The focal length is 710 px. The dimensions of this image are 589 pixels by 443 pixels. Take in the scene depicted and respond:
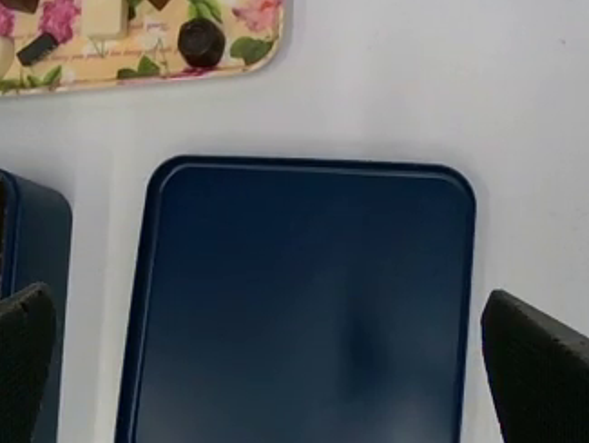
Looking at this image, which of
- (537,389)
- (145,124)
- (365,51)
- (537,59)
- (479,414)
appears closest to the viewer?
(537,389)

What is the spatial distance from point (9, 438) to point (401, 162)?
29.2 centimetres

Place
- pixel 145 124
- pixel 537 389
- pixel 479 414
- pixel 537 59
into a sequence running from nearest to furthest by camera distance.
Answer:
pixel 537 389
pixel 479 414
pixel 537 59
pixel 145 124

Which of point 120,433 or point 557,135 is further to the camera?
point 120,433

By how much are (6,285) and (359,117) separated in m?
0.212

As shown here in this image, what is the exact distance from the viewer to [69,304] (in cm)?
42.3

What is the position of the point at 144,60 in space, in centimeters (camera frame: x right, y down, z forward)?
(-9.3, -9.9, 43.8)

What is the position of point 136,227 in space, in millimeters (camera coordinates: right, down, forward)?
(-94, 4, 421)

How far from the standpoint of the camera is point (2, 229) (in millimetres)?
390

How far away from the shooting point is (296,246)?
15.44 inches

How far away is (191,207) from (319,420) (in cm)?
14.0

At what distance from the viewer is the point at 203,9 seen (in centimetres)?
43.3

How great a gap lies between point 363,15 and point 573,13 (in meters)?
0.113

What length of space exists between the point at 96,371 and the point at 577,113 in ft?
0.985

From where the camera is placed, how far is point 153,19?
1.447 ft

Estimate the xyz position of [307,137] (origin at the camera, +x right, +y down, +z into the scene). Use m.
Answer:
(0.007, -0.048, 0.403)

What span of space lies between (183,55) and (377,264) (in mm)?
168

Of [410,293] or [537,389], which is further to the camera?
[410,293]

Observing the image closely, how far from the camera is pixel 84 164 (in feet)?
1.437

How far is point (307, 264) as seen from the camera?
38.9cm

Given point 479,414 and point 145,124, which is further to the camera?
point 145,124

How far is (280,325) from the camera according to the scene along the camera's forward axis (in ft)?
1.268

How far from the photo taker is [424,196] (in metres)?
0.379
